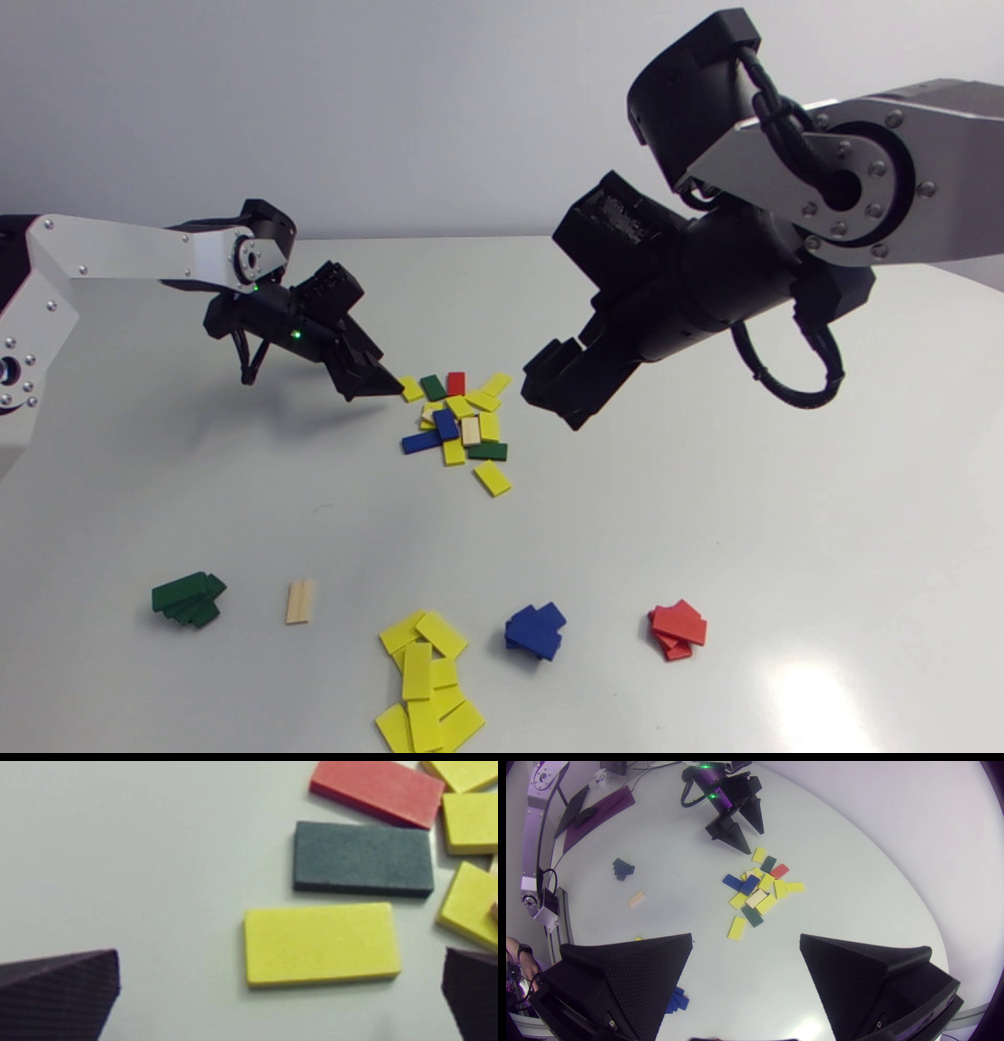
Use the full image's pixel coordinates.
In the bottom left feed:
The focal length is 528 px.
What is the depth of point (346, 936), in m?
0.14
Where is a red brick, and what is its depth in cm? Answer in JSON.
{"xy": [376, 782], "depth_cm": 16.9}
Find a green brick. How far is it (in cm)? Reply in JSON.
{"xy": [364, 858], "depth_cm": 15.4}
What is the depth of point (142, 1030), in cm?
12.9
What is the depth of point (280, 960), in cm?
13.7
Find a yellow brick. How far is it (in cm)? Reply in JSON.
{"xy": [322, 942], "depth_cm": 14.0}
